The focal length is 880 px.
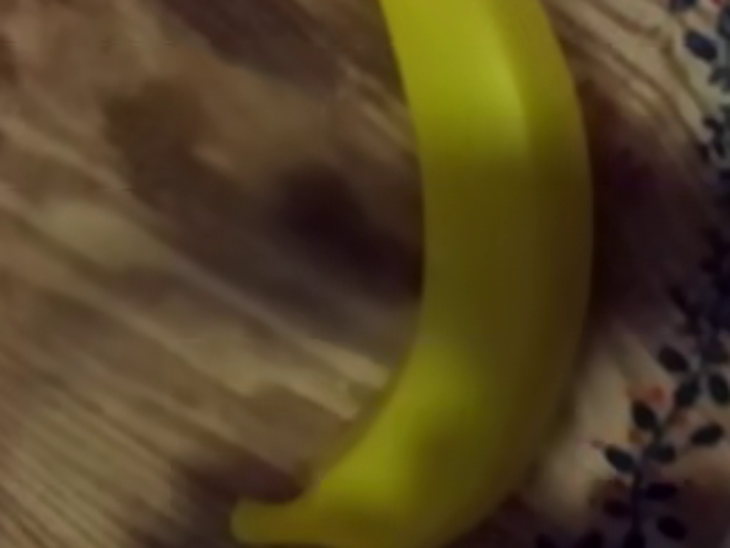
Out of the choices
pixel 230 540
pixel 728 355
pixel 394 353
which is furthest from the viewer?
pixel 230 540

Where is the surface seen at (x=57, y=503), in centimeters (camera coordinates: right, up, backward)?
(-8.6, -6.4, -23.1)

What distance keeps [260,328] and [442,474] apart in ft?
0.194

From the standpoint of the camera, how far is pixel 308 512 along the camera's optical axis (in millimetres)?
196

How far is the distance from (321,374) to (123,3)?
0.099 metres

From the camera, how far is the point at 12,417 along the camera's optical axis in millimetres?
228

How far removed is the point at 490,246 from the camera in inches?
6.01

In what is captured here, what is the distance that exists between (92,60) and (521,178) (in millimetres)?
111

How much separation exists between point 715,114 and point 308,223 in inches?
3.60

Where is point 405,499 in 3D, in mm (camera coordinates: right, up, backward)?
(8, -46, -178)

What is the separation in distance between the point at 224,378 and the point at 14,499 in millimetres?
81

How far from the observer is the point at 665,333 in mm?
177

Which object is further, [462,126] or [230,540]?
[230,540]

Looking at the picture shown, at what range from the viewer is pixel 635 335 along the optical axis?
17.9 cm

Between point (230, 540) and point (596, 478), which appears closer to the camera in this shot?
point (596, 478)

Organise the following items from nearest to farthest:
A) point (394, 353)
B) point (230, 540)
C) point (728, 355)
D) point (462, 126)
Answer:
point (462, 126) < point (728, 355) < point (394, 353) < point (230, 540)

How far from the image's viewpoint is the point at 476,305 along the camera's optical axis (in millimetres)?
157

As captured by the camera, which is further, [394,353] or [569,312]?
[394,353]

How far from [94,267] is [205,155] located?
1.66 inches

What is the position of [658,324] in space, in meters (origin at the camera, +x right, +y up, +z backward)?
(0.061, -0.010, -0.177)

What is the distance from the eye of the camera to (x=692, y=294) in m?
0.173

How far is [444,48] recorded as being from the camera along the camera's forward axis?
5.87 inches

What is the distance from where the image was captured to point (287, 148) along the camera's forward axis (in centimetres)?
19.4
